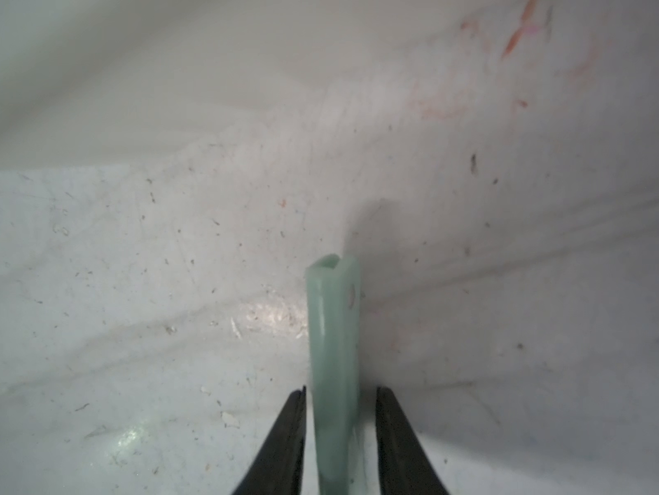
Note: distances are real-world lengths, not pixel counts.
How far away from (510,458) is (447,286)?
2.25 inches

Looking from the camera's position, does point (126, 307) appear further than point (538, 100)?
Yes

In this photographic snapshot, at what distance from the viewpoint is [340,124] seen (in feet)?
0.262

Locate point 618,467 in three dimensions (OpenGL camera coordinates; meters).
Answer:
(0.085, -0.060, -0.077)

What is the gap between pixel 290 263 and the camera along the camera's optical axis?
0.094 m

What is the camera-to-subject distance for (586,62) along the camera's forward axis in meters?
0.061

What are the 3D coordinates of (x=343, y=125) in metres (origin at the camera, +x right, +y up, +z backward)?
(0.004, 0.033, -0.080)

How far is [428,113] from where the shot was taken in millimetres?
73

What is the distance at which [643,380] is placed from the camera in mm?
71

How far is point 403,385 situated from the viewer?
92 mm

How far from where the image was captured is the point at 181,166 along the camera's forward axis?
9.8cm

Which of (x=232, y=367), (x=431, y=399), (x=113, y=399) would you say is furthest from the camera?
(x=113, y=399)

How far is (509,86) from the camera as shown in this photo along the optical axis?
0.066 m

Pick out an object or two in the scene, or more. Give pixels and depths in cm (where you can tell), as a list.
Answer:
- mint-green folded fruit knife (333,334)
- marble tabletop (127,300): 12.0 cm

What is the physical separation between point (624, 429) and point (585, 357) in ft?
0.076

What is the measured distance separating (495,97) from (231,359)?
118 mm

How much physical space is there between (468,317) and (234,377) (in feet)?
0.295

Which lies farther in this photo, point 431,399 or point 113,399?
point 113,399
